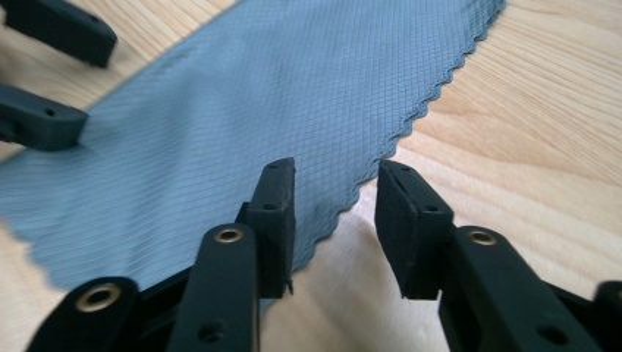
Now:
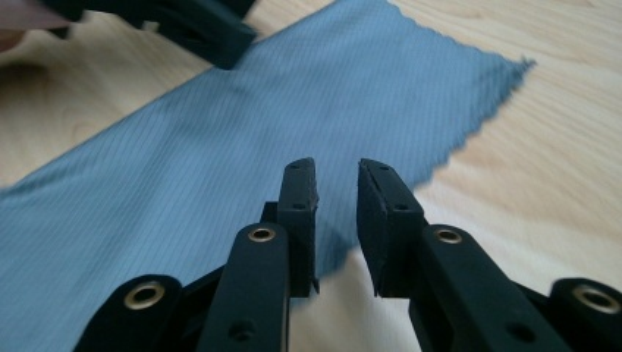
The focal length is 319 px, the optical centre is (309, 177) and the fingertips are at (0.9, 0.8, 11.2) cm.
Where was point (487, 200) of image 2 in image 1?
[462, 144]
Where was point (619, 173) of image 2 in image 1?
[588, 116]
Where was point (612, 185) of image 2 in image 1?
[582, 127]
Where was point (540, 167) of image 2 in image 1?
[512, 113]
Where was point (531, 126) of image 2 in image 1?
[503, 75]
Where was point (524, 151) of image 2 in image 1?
[497, 99]
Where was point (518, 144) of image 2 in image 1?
[491, 92]
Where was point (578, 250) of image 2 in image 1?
[550, 189]
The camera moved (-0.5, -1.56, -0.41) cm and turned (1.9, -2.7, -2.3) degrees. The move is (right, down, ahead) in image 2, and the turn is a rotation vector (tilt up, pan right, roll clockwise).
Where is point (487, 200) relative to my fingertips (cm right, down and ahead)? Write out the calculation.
In image 1: (462, 144)
Lens distortion: small
Without the rotation = (462, 144) rotated by (-1.9, 2.7, 2.3) degrees = (482, 161)
Parallax in y = 161 - 200 = -39 px
Pixels from centre = 161 - 177 = -16 px
Depth = (focal length * move down - pixels from centre * move ahead) / parallax = (319 * (-1.56) - (-16) * (-0.41)) / (-39) = (-497.64 - 6.56) / (-39) = -504.2 / (-39) = 12.9 cm
Right of the camera = (x - centre x) * depth / focal length = (487 - 309) * 12.9 / 319 = 7.2 cm
Down from the camera = (y - centre y) * depth / focal length = (200 - 177) * 12.9 / 319 = 0.9 cm
From the fingertips = (right, down, depth) - fingertips = (7.2, 0.9, 12.9) - (0.9, 0.8, 11.2) = (6.3, 0.1, 1.7) cm
Would closing now pinch that exact spot? no
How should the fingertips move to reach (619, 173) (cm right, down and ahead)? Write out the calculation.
In image 1: (588, 116)
Lens distortion: small
Without the rotation = (588, 116) rotated by (-1.9, 2.7, 2.3) degrees = (616, 136)
Parallax in y = 136 - 173 = -37 px
Pixels from centre = 136 - 177 = -41 px
Depth = (focal length * move down - pixels from centre * move ahead) / parallax = (319 * (-1.56) - (-41) * (-0.41)) / (-37) = (-497.64 - 16.81) / (-37) = -514.45 / (-37) = 13.9 cm
Right of the camera = (x - centre x) * depth / focal length = (619 - 309) * 13.9 / 319 = 13.5 cm
Down from the camera = (y - centre y) * depth / focal length = (173 - 177) * 13.9 / 319 = -0.2 cm
From the fingertips = (right, down, depth) - fingertips = (13.5, -0.2, 13.9) - (0.9, 0.8, 11.2) = (12.6, -1.0, 2.7) cm
Would closing now pinch that exact spot? no
